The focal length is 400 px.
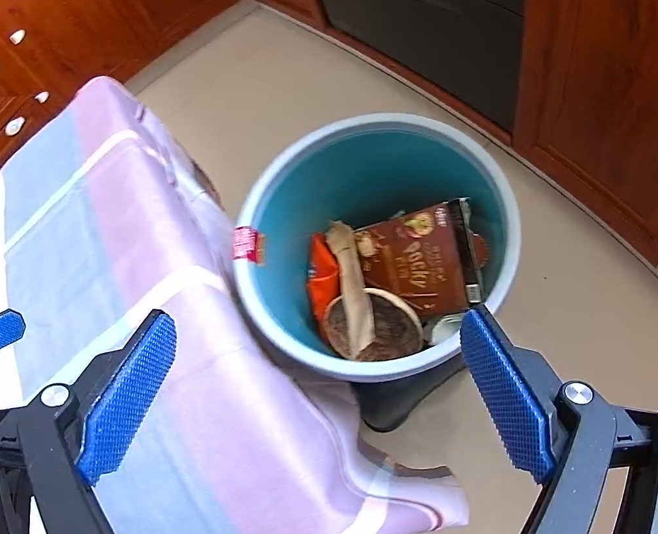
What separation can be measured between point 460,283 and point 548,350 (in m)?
0.404

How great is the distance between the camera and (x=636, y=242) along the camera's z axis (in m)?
0.538

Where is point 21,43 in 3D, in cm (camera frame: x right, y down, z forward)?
(-96.4, -65.1, 81.7)

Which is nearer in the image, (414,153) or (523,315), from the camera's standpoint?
(414,153)

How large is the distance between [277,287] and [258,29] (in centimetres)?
119.0

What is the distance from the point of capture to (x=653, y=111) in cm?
34.7

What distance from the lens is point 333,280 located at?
1.336 feet

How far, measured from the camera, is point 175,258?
285mm

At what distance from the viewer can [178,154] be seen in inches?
22.43

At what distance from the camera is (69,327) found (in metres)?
0.287

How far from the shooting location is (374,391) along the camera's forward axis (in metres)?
0.545

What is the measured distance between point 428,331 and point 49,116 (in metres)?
1.374

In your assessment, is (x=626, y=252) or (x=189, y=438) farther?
(x=626, y=252)

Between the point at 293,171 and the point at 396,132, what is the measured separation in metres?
0.105

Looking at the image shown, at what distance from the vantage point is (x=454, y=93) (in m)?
0.727

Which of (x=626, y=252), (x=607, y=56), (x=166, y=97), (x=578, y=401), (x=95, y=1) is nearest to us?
(x=578, y=401)

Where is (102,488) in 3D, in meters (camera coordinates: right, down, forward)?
(-0.160, 0.169, 0.224)

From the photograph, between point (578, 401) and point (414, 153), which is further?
point (414, 153)

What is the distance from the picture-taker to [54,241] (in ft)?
1.106

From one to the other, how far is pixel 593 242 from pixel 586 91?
13.27 inches

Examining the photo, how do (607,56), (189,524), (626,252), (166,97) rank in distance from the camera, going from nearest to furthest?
1. (189,524)
2. (607,56)
3. (626,252)
4. (166,97)

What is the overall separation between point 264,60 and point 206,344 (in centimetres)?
112.1

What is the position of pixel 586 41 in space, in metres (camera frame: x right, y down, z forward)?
(0.330, -0.266, 0.364)
